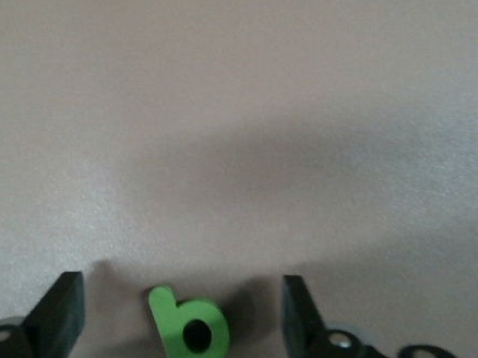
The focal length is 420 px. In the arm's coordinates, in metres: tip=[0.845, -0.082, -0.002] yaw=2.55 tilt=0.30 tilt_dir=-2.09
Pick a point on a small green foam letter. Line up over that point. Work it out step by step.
Small green foam letter: at (194, 332)
Where the gripper would land: (182, 301)
Gap right in the image ≈ 0.005 m
Gap up in the image ≈ -0.011 m
Image right, in the arm's axes = (cos(yaw), sin(yaw)) = (cos(2.55), sin(2.55)) = (-0.830, 0.558)
Image up, in the arm's axes = (-sin(yaw), cos(yaw)) = (-0.558, -0.830)
Move = gap right × image right + gap up × image up = 0.005 × (-0.830, 0.558) + (-0.011) × (-0.558, -0.830) = (0.002, 0.012) m
New position = tip + move = (0.845, -0.082) + (0.002, 0.012) = (0.847, -0.070) m
Distance to move = √(0.002² + 0.012²) = 0.012 m
Already lined up (within 0.02 m)? 0.012 < 0.02, so yes
